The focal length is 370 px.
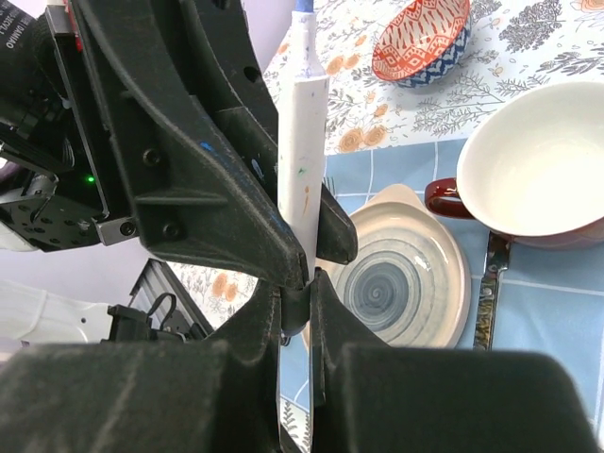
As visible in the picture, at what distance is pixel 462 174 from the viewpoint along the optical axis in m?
0.27

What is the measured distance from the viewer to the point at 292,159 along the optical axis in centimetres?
9.7

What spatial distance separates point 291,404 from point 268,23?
0.76 m

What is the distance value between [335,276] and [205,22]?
1.032 ft

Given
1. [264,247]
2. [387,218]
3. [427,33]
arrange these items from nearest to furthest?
1. [264,247]
2. [387,218]
3. [427,33]

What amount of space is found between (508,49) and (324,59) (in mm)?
329

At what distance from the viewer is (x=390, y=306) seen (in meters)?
0.35

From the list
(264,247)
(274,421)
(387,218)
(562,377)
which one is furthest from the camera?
(387,218)

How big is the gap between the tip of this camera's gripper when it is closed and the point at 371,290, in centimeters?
23.7

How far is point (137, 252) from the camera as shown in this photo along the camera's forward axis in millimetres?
812

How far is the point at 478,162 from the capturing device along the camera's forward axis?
27.8 cm

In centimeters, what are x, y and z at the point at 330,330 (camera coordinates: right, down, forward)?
(0.7, 2.3, 8.6)

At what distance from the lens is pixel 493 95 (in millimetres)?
372

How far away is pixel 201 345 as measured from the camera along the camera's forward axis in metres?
0.04

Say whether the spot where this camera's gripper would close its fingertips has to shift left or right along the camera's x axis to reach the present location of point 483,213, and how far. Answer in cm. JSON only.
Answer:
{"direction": "right", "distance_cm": 12.6}

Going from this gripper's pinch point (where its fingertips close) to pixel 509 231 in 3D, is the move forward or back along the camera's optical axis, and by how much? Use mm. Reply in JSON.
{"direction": "forward", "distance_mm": 81}

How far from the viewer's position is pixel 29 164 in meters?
0.21

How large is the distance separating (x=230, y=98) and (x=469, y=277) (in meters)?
0.25

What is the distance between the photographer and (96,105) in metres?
0.14

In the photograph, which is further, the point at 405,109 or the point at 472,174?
the point at 405,109

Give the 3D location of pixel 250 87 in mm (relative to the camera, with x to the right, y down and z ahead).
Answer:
(-19, -53, 136)

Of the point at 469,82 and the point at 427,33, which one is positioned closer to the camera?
the point at 469,82

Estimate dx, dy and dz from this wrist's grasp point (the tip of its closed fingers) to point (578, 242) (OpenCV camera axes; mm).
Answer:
(172, -12, 78)

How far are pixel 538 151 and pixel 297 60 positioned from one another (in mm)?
267

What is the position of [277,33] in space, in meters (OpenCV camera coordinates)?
(-0.054, -0.439, 0.821)

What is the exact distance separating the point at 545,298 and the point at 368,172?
0.23 metres

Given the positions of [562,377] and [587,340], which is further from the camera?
[587,340]
